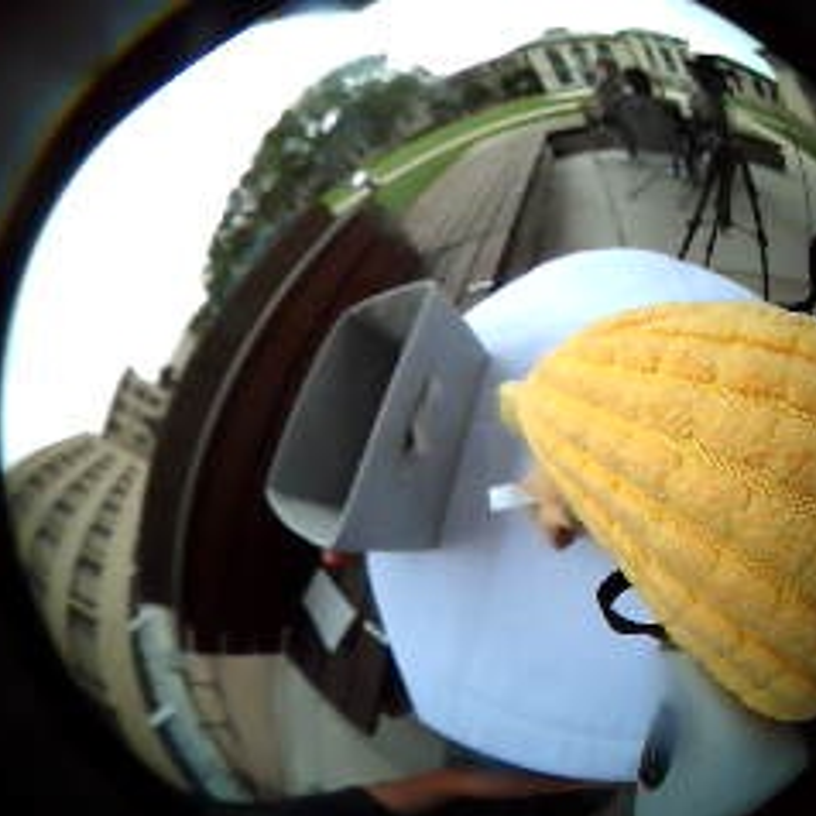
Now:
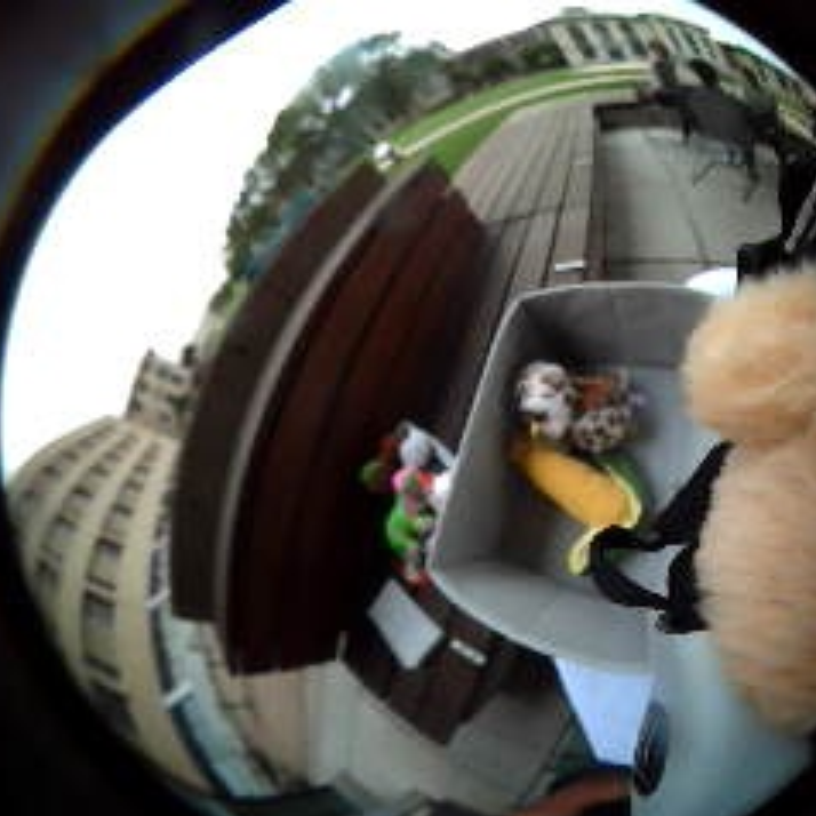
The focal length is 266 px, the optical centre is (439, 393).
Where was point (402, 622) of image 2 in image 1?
[327, 608]
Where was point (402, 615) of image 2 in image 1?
[327, 601]
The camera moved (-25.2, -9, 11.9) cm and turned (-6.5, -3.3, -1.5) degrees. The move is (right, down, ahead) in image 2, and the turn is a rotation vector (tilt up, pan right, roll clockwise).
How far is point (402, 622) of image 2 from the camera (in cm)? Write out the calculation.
Match in image 1: (327, 608)
Lens distortion: too large to triangulate
Depth ≈ 74.5 cm
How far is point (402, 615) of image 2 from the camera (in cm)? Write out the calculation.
Match in image 1: (327, 601)
Lens distortion: too large to triangulate
Depth ≈ 75.8 cm
